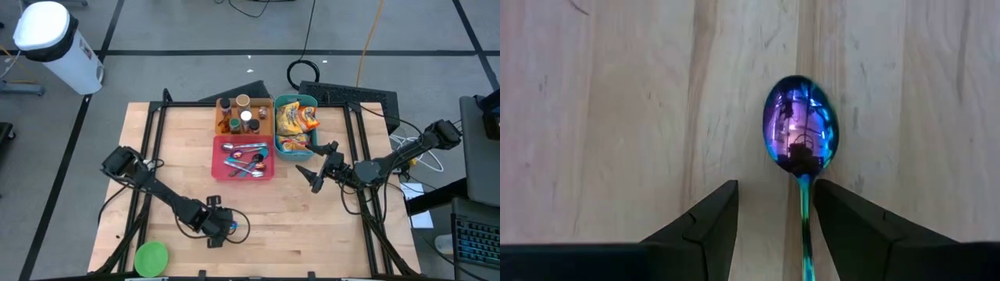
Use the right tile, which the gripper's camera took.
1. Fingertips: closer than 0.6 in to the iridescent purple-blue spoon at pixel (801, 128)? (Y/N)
N
